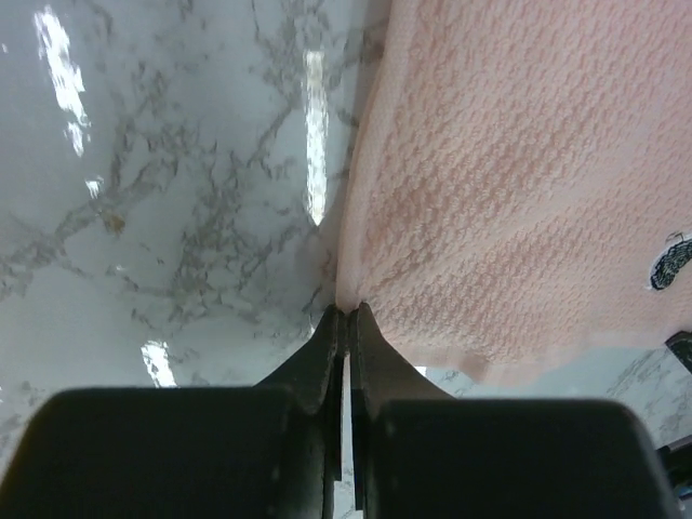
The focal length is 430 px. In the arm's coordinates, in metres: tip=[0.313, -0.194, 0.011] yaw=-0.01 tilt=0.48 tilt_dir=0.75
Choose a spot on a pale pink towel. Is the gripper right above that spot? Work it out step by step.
Pale pink towel: pixel (520, 184)
Going straight down, the gripper lands at: (346, 312)
Offset right in the image ≈ 0.061 m
Offset up in the image ≈ 0.042 m
Image right, in the arm's axes = (cos(yaw), sin(yaw)) = (cos(-0.01), sin(-0.01)) = (1.000, -0.010)
Image up, in the arm's axes = (-sin(yaw), cos(yaw)) = (0.010, 1.000)
Move = offset right * image right + offset up * image up = 0.061 * (1.000, -0.010) + 0.042 * (0.010, 1.000) = (0.061, 0.041) m
Target = tip + move = (0.313, -0.194) + (0.061, 0.041) = (0.374, -0.153) m
Distance to move = sqrt(0.061^2 + 0.041^2) = 0.073 m
Lined up (within 0.02 m)? 0.073 >= 0.02, so no
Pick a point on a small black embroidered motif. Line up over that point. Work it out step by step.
Small black embroidered motif: pixel (671, 260)
Going straight down, the gripper lands at: (346, 312)
Offset right in the image ≈ 0.163 m
Offset up in the image ≈ -0.011 m (as if seen from straight overhead; perspective puts the point's pixel above the landing spot)
Image right, in the arm's axes = (cos(yaw), sin(yaw)) = (cos(-0.01), sin(-0.01)) = (1.000, -0.010)
Image up, in the arm's axes = (-sin(yaw), cos(yaw)) = (0.010, 1.000)
Move = offset right * image right + offset up * image up = 0.163 * (1.000, -0.010) + (-0.011) * (0.010, 1.000) = (0.163, -0.013) m
Target = tip + move = (0.313, -0.194) + (0.163, -0.013) = (0.476, -0.207) m
Distance to move = sqrt(0.163^2 + (-0.013)^2) = 0.164 m
Lined up before the move (within 0.02 m)? 0.164 >= 0.02, so no
